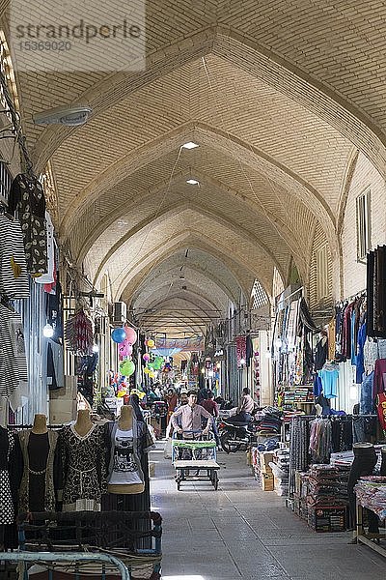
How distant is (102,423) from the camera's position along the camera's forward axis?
7355mm

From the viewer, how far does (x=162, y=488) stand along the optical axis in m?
12.9

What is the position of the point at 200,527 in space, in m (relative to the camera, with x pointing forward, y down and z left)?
(9.45, 2.41, -0.07)

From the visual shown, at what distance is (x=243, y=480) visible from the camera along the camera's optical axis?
1372 cm

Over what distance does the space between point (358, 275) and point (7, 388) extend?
8.69 meters

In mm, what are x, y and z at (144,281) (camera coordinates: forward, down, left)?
(29234, -259, 1536)

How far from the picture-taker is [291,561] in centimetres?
768

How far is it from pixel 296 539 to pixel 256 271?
1376 cm

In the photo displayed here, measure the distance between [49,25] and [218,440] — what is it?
959 centimetres

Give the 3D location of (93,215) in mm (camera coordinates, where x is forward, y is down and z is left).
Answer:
(17328, -1397, 1866)

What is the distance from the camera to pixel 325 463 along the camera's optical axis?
9.91 meters

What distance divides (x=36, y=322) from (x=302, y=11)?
465cm

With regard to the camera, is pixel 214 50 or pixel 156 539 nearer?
pixel 156 539

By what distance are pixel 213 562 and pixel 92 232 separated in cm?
1072

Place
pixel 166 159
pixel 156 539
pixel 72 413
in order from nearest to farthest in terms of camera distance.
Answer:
pixel 156 539
pixel 72 413
pixel 166 159

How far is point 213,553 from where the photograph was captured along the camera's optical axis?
8039 mm

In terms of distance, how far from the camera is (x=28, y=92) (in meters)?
9.95

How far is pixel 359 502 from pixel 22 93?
5435 millimetres

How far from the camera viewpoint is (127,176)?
50.2ft

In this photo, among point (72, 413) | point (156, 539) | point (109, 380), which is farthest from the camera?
point (109, 380)

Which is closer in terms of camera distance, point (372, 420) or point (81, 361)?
point (372, 420)

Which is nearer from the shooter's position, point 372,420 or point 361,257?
point 372,420

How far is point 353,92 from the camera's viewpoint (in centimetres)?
1084
